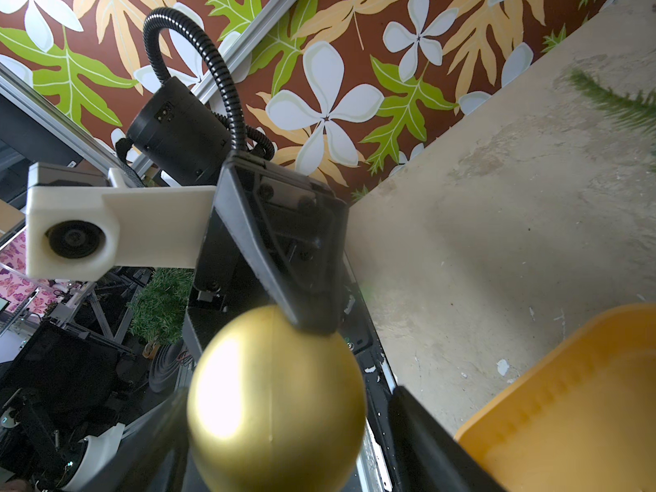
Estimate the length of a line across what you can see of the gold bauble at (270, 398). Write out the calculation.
Actual size ≈ 5.4 cm
Endpoints: (188, 398), (365, 398)
Apparent size = 365 − 188 = 177 px
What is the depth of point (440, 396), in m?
0.352
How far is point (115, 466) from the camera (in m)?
0.063
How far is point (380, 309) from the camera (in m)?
0.482
